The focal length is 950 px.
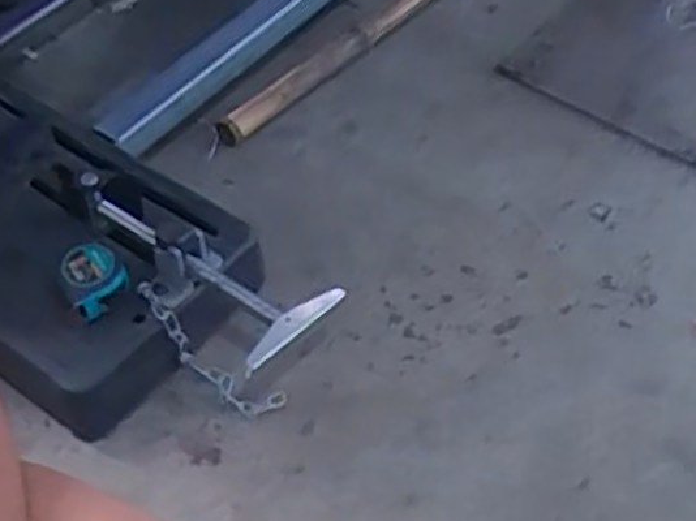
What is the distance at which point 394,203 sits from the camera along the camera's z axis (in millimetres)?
1045

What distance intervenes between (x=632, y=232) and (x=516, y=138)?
0.517 feet

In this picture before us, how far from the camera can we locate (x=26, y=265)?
86.2 centimetres

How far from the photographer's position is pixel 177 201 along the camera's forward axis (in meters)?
0.948

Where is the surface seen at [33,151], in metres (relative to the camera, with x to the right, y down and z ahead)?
(-0.319, -0.110, 0.962)

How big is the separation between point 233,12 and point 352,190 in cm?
30.4

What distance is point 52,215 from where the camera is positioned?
918 mm

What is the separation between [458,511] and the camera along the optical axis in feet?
2.646

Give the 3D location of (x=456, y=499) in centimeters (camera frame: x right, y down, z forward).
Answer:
(9.3, 20.5, 81.3)

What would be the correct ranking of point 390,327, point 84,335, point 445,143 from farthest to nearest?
point 445,143 → point 390,327 → point 84,335

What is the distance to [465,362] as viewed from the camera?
90.6 cm

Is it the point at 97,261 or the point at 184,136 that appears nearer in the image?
the point at 97,261

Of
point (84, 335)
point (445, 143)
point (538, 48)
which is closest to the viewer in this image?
point (84, 335)

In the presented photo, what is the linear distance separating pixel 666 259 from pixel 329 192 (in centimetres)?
36.3

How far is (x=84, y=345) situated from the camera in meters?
0.817

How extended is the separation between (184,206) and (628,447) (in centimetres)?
47.6

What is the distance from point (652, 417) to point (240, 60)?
611mm

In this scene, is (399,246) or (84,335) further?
(399,246)

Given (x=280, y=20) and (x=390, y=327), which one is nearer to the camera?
(x=390, y=327)

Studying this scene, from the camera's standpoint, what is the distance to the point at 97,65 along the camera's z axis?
1191 mm

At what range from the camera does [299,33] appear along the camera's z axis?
3.750 ft

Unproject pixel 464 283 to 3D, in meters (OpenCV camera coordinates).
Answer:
(0.117, 0.023, 0.964)

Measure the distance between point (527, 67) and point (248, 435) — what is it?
0.598 meters
